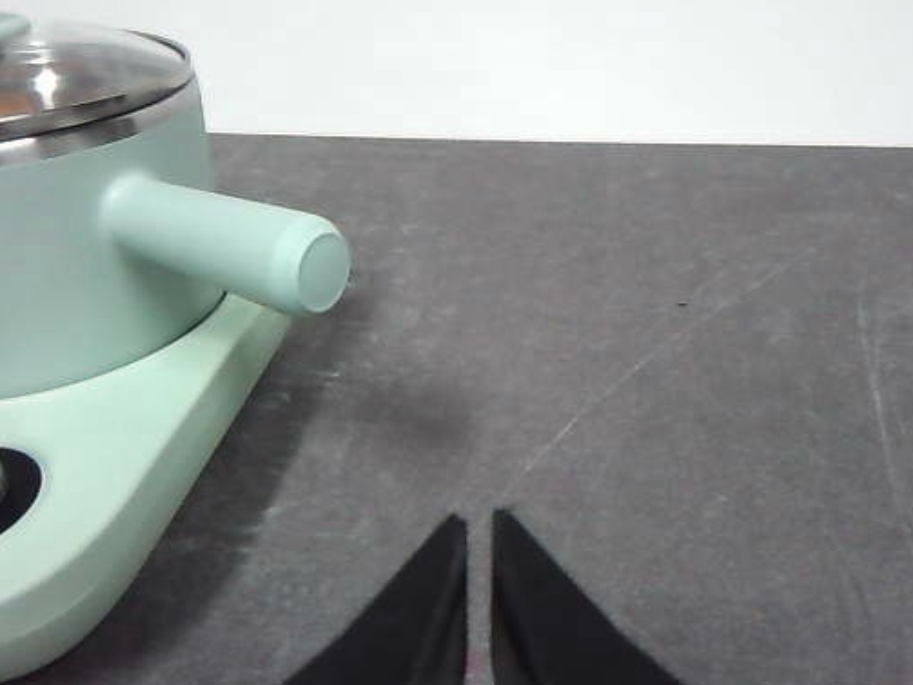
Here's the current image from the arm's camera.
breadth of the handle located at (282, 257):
0.03 metres
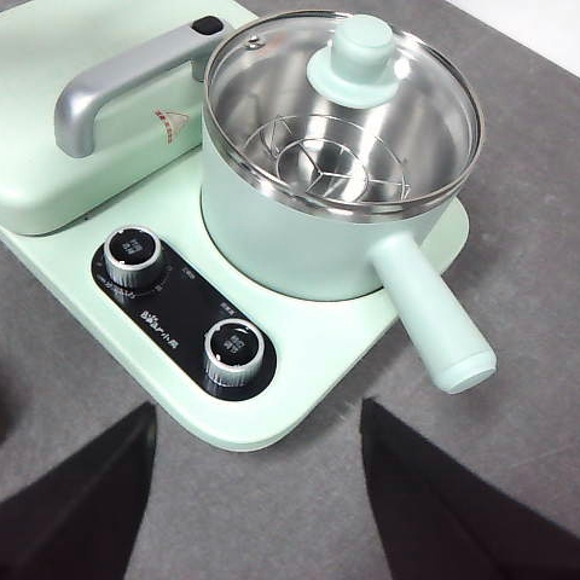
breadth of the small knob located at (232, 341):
0.03 metres
